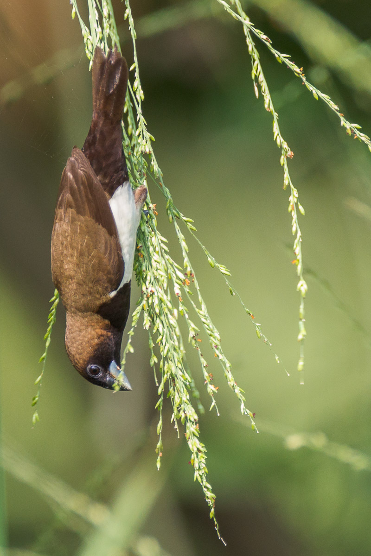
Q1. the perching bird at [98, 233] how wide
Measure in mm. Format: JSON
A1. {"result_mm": 27}

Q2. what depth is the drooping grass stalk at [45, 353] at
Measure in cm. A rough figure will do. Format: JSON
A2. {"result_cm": 18}

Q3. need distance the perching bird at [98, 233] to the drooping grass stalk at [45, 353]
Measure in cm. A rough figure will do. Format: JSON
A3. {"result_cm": 5}

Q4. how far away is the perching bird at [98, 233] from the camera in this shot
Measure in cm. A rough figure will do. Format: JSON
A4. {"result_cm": 21}

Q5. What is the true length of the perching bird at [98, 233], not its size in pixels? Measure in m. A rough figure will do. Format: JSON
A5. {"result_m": 0.11}

